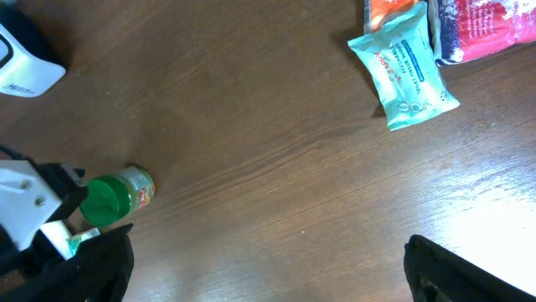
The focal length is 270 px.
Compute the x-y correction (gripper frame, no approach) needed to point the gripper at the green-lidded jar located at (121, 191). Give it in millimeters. Move 192 millimeters to the left and 128 millimeters down.
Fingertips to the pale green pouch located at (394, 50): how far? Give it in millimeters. 273 millimeters.
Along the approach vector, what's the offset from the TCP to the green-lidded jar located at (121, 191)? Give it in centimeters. Something like 23.1 centimeters.
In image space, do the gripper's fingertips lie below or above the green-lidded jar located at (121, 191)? The gripper's fingertips appear below the green-lidded jar located at (121, 191) in the image.
